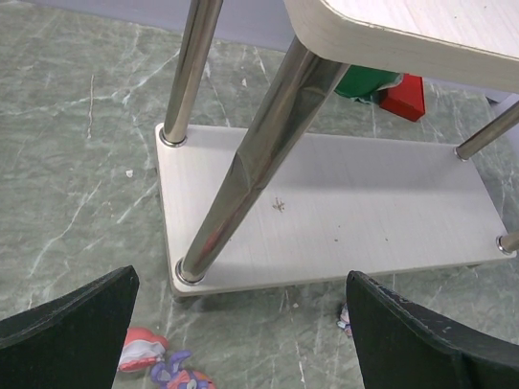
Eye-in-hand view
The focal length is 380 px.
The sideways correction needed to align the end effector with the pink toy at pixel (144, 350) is 90 mm to the left.
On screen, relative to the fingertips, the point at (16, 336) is lower.
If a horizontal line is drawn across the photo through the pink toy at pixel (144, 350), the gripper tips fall above it.
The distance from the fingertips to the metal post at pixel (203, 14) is 233 mm.
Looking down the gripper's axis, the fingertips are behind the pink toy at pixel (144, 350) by 45 mm.
